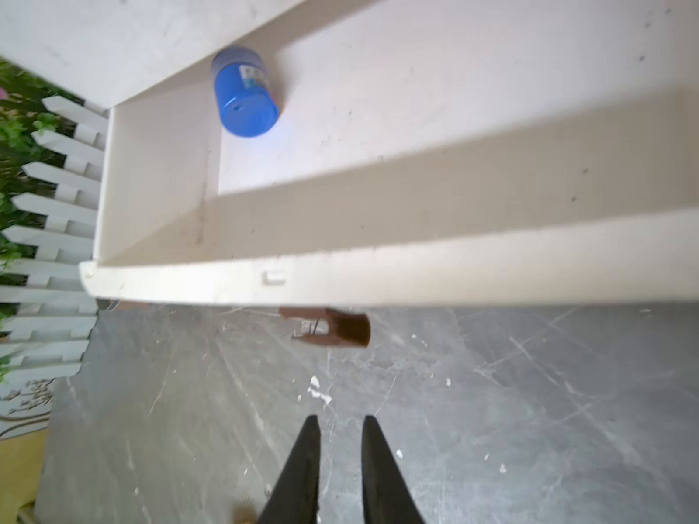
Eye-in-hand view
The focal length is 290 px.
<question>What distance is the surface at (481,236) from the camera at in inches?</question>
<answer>2.7</answer>
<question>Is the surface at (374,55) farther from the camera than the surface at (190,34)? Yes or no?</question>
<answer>yes</answer>
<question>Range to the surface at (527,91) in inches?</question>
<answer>4.8</answer>
